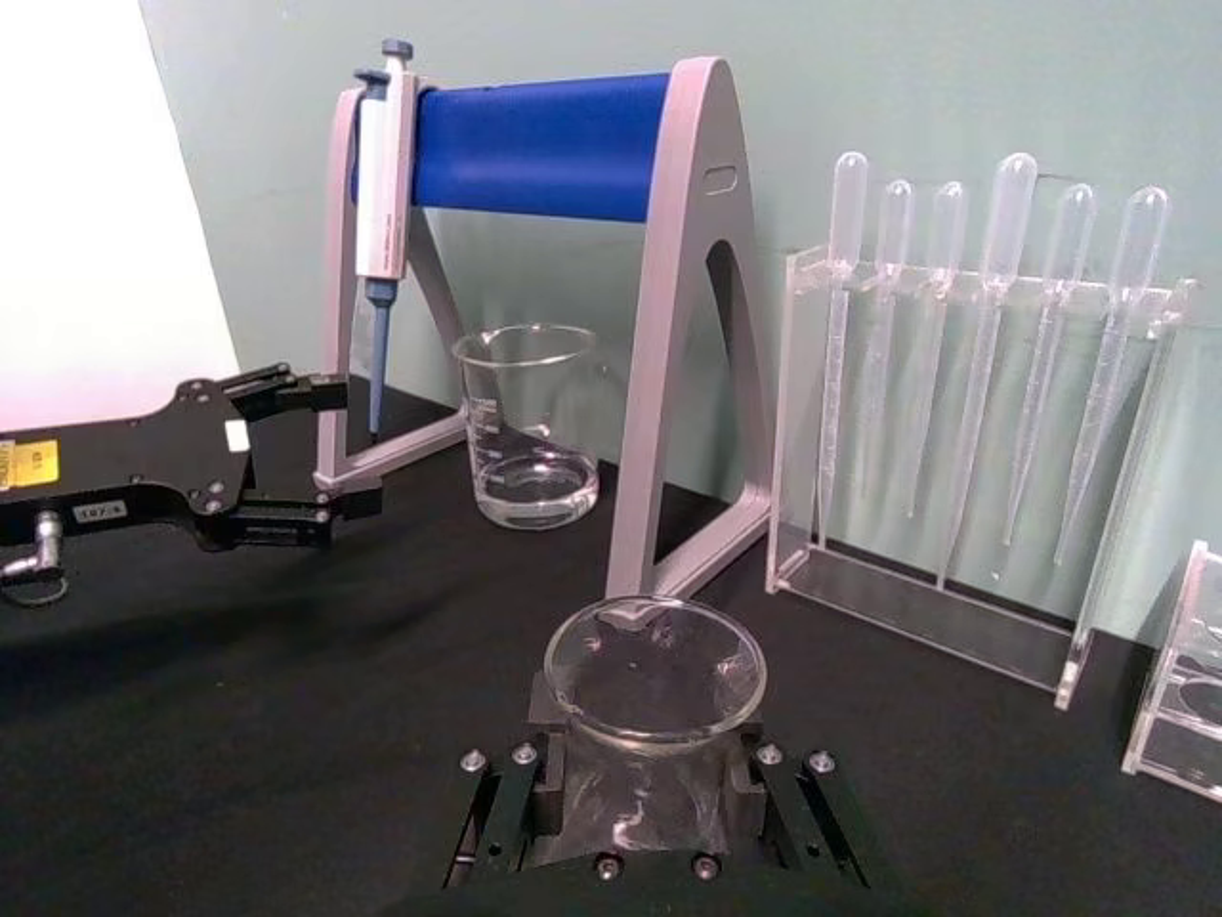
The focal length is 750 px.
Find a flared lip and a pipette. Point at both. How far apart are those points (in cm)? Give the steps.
Flared lip: at (583, 339), depth: about 50.2 cm
Pipette: at (1142, 224), depth: about 27.3 cm
Offset across the image: about 21.2 cm
Depth offset = 50.2 - 27.3 = 22.9 cm
Total distance = sqrt(offset across the image^2 + depth offset^2) = sqrt(21.2^2 + 22.9^2) = 31.2 cm
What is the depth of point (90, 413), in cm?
92.4
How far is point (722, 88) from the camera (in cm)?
33.5
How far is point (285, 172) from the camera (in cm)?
76.7
